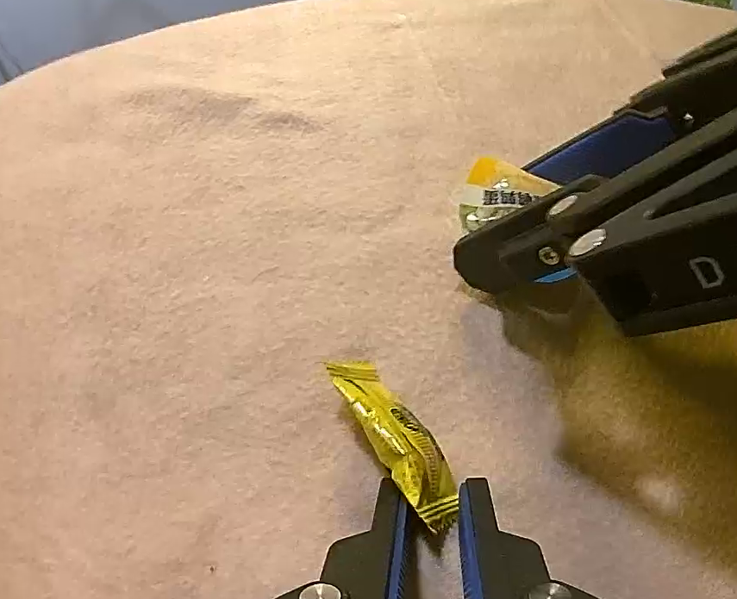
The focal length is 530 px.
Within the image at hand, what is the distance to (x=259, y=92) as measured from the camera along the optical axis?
0.205 metres

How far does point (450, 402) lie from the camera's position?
0.136 m

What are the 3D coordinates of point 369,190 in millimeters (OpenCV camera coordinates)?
(0, -37, 175)

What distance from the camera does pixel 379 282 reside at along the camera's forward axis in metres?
0.156

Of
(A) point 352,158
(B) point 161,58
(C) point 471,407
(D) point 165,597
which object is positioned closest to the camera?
(D) point 165,597

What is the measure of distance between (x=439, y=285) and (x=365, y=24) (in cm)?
15.8

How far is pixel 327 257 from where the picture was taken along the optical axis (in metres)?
0.160

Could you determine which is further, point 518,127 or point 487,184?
point 518,127

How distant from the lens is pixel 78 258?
0.529 feet

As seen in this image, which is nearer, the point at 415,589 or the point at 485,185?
the point at 415,589

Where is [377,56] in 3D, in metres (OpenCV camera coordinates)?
(0.001, -0.110, 0.221)

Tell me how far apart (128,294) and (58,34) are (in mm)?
616

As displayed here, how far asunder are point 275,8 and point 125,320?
0.623 feet

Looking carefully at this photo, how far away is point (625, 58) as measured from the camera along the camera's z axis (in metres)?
0.234

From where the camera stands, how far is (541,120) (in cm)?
20.0

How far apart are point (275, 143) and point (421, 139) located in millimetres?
53

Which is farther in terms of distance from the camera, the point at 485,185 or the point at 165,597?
the point at 485,185

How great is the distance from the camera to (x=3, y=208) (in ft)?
0.579

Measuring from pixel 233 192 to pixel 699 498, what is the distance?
175mm

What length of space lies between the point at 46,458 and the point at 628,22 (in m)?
0.350

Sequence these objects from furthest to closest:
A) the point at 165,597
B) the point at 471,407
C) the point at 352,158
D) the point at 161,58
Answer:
the point at 161,58 → the point at 352,158 → the point at 471,407 → the point at 165,597

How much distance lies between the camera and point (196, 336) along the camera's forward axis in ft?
0.478

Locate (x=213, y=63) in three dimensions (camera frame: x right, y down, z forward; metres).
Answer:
(-0.073, -0.109, 0.219)
